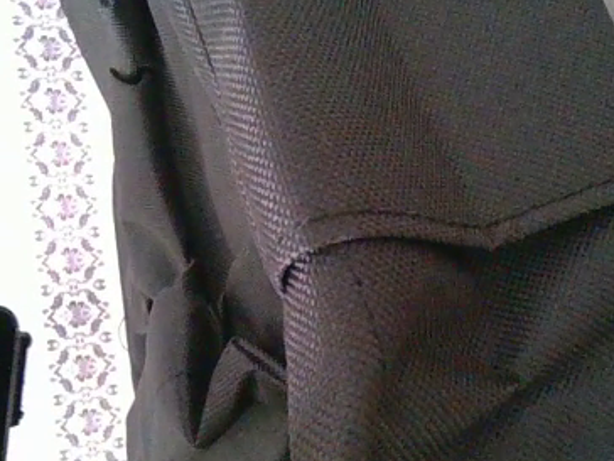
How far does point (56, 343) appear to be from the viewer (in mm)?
730

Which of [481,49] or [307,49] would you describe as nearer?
[307,49]

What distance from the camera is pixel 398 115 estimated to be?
10.6 cm

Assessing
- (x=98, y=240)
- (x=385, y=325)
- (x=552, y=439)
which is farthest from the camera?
(x=98, y=240)

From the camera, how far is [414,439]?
0.099 meters

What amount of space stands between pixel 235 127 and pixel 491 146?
0.046 meters

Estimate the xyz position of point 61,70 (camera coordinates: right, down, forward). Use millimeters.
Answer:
(-275, -180, 767)

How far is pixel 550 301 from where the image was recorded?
119 mm

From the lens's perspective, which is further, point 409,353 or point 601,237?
point 601,237

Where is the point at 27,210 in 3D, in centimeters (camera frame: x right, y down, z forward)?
(-30.1, -2.1, 73.5)

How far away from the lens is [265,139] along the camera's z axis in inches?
3.83

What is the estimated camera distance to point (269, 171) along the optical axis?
3.77 inches

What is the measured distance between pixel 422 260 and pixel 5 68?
2.465 feet

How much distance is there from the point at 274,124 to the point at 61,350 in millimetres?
702

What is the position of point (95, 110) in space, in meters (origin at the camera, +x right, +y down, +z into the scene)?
(-0.241, -0.137, 0.779)

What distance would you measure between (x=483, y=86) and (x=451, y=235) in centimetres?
3.5

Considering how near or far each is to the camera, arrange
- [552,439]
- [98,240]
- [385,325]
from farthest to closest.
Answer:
[98,240] → [552,439] → [385,325]

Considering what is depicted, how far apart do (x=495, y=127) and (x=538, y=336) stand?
0.127 feet

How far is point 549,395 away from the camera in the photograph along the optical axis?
116mm

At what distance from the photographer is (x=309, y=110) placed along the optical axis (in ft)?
0.325

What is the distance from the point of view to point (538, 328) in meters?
0.117

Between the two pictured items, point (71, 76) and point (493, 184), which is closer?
point (493, 184)
